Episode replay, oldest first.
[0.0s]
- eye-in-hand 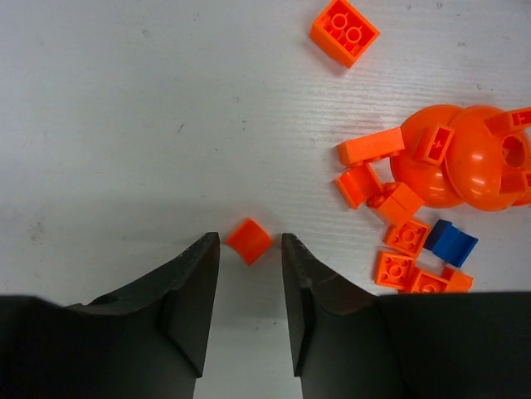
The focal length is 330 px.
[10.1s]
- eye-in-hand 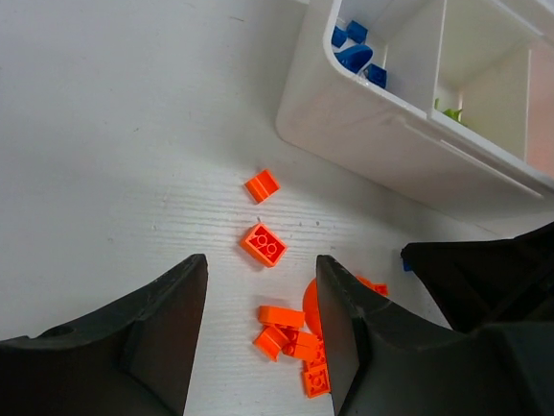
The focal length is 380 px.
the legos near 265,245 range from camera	23 centimeters
